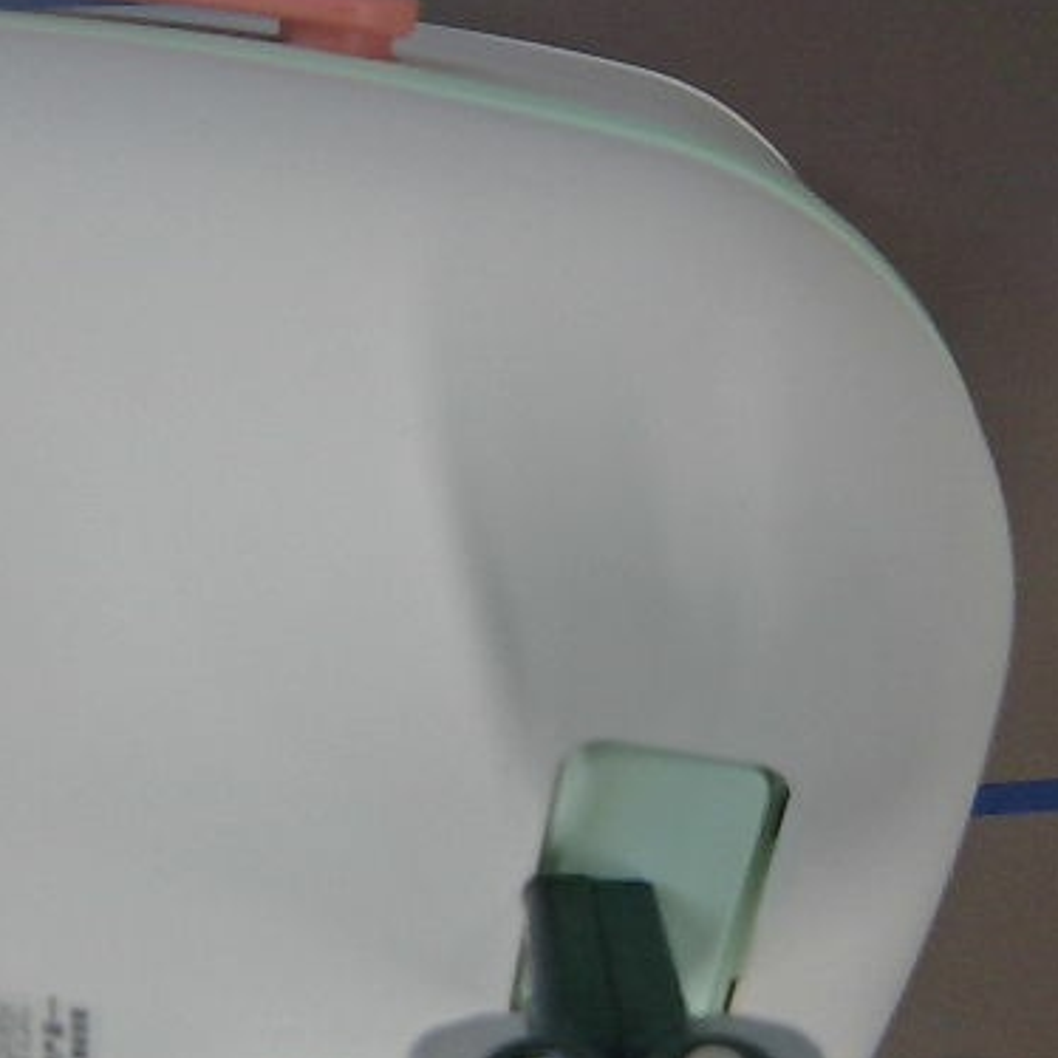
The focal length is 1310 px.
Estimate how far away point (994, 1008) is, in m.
0.377
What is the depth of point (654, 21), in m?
0.286
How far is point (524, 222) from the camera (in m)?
0.135
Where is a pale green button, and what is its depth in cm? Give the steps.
Pixel: (688, 833)
Edges: (543, 839), (756, 898)
Span in pixels = √((756 − 543)² + (898 − 839)²) = 221 px
Physical span ≈ 2.6 cm
Depth = focal length × physical span / span in pixels = 1310 × 2.6 / 221 = 15.4 cm
